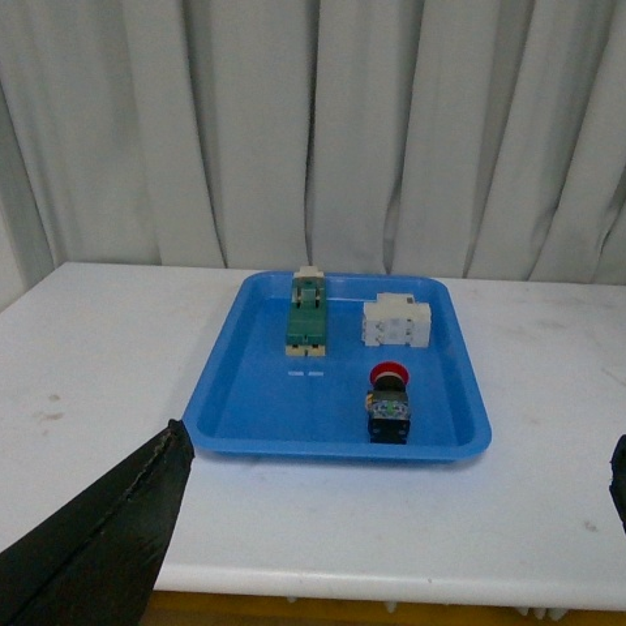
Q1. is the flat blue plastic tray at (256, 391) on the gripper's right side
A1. No

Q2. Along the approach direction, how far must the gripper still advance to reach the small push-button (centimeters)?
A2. 28.6

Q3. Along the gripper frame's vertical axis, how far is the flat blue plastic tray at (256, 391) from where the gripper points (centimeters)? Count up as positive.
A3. -25.8

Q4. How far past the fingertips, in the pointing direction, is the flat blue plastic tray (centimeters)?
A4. 34.5

